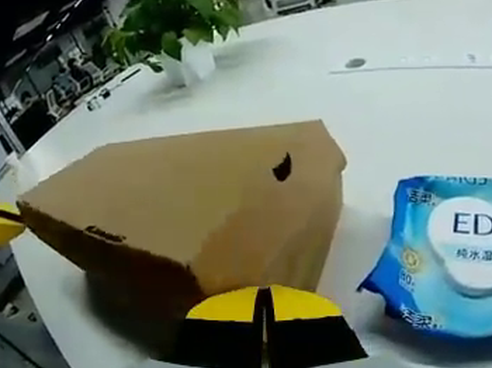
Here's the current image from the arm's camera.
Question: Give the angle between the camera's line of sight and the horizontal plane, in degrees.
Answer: 36

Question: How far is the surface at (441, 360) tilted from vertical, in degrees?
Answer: 90

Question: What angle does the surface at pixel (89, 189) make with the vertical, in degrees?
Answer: 77

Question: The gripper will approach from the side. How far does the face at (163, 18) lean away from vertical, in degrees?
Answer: 2

